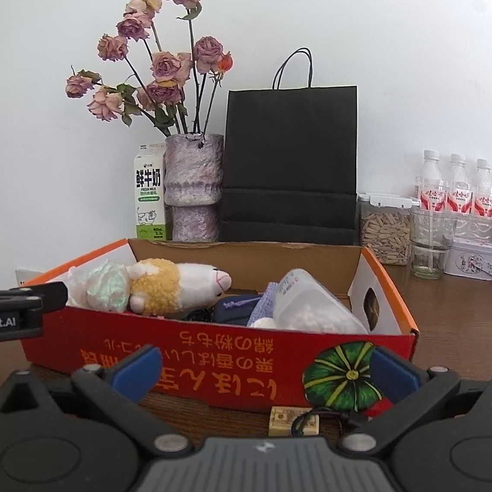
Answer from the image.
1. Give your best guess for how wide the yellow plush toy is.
4.8 cm
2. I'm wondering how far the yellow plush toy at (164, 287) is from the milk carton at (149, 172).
44.7 cm
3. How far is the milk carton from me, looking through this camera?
64.3 cm
